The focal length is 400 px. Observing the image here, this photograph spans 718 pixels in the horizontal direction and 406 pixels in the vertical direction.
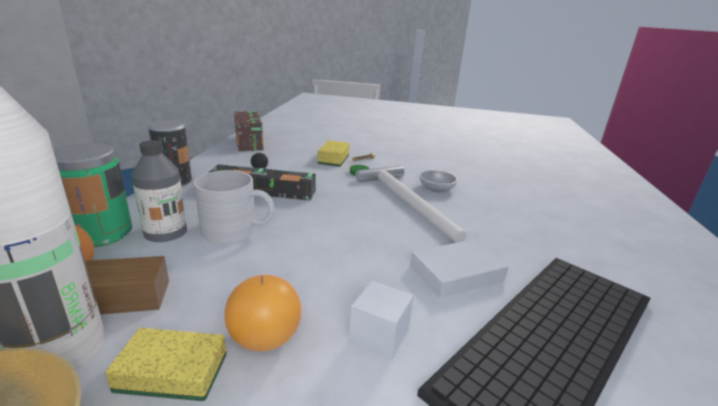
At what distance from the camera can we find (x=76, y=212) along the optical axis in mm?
574

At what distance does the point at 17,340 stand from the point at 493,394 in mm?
450

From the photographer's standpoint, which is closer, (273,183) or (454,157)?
(273,183)

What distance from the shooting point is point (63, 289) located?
0.379 metres

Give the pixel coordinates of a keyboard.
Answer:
[544,344]

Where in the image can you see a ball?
(259,161)

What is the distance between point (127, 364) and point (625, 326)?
0.560 meters

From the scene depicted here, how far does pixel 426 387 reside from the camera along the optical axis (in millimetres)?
399

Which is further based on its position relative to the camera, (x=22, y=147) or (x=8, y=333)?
(x=8, y=333)

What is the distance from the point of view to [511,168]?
1031 millimetres

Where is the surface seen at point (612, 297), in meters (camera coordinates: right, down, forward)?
(0.342, 0.127, 0.544)

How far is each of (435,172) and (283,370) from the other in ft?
1.960

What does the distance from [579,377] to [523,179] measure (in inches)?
24.40

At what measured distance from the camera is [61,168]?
0.549 m

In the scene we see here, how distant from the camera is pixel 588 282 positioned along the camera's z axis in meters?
0.573

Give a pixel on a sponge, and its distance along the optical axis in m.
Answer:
[168, 364], 0.387 m

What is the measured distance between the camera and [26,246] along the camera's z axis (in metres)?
0.343

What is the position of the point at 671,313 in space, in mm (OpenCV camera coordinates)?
(424, 150, 548)

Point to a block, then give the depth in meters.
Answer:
(129, 283), 0.473 meters

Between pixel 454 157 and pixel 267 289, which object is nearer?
pixel 267 289

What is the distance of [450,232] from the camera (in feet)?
2.221
